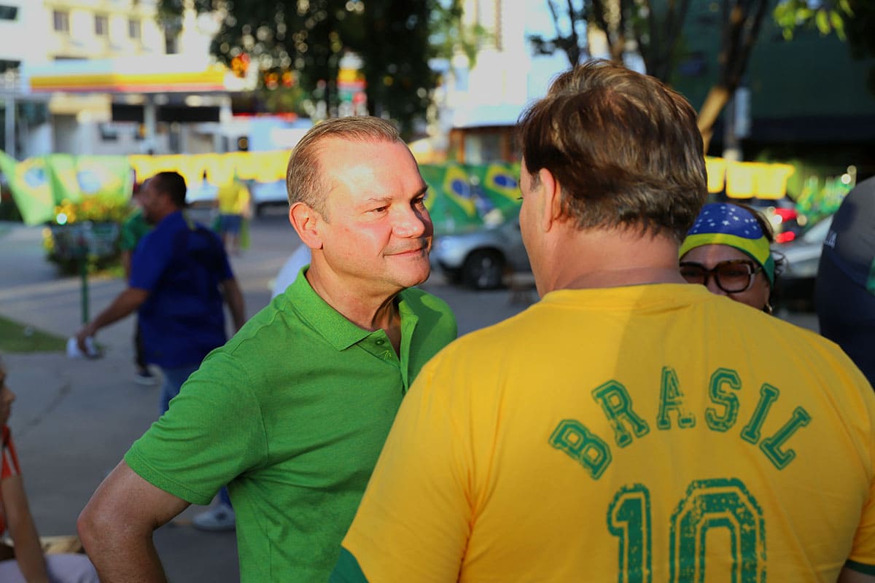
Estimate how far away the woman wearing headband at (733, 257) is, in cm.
277.9
